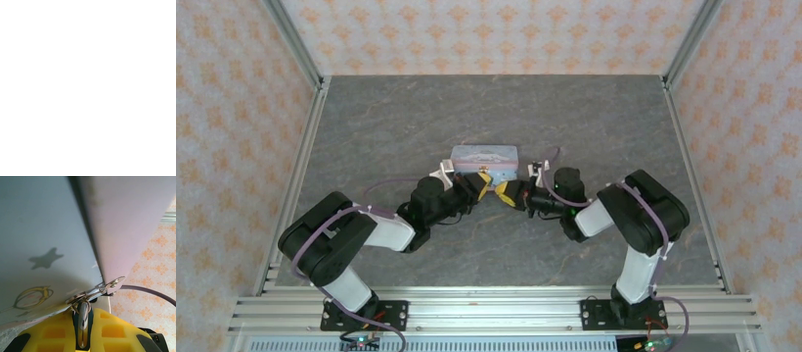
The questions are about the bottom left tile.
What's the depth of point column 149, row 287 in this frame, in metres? ~0.691 m
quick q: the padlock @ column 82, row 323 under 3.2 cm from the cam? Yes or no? No
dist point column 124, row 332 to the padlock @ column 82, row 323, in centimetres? ~2.2 cm
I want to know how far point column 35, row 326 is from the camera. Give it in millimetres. ~69 mm
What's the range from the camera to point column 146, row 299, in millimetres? ~678 mm
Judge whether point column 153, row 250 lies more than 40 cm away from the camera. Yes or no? Yes
